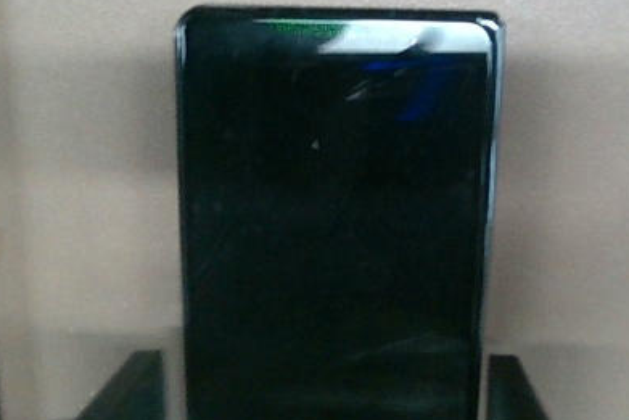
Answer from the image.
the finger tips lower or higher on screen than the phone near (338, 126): lower
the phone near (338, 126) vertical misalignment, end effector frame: up: 6.8 cm
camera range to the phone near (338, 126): 13.3 cm
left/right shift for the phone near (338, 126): right: 0.3 cm
